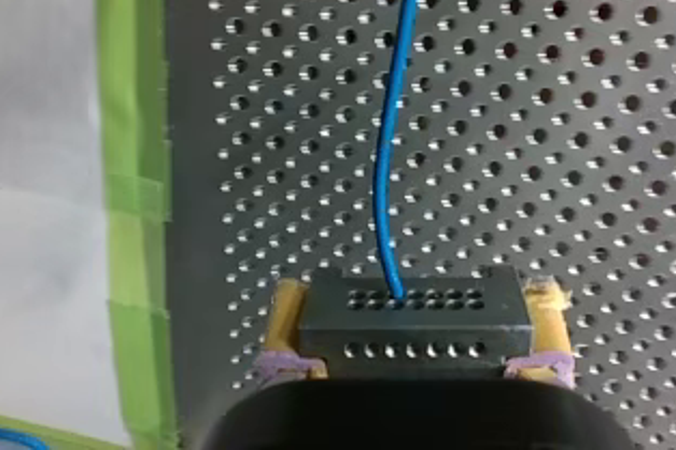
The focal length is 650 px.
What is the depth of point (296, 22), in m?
0.323
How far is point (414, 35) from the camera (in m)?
0.313
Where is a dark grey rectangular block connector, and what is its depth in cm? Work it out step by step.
Pixel: (448, 332)
Opposite edges: (300, 324), (528, 321)
Size in the image = √((528 - 300)² + (324 - 321)²) = 228 px
Actual size ≈ 3.9 cm
Distance = focal length × actual size / size in the image = 650 × 3.9 / 228 = 11.1 cm
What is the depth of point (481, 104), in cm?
31.9
